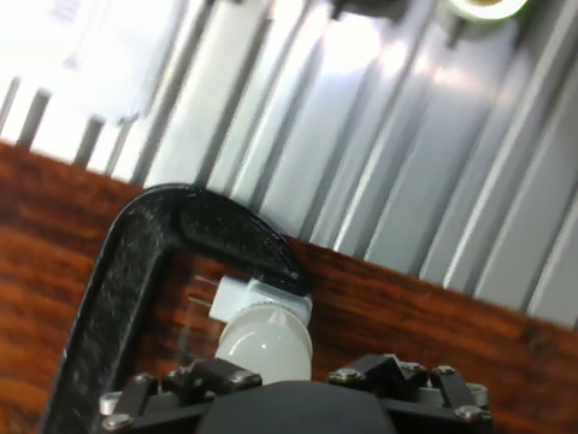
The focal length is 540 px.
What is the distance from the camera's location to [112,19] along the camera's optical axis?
0.362 metres

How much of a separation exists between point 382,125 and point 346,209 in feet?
0.201

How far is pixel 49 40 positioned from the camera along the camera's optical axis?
14.36 inches

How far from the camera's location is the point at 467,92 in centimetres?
36.1

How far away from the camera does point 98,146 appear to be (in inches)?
14.63

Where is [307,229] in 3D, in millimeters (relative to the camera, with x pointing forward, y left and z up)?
(371, -13, -9)

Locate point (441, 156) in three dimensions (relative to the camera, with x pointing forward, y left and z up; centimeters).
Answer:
(36.5, -10.3, 4.1)

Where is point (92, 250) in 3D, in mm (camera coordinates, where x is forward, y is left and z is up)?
(376, 134, -22)

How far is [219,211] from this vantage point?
0.357 m

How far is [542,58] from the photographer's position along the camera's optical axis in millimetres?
358

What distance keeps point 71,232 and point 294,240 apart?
151mm

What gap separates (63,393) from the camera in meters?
0.376

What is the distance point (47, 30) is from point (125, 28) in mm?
51

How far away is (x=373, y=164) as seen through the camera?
0.367 meters

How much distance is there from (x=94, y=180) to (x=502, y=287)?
0.942ft

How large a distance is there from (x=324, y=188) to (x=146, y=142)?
4.89 inches

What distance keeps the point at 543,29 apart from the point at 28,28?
340 millimetres

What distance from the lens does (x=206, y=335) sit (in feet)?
1.239
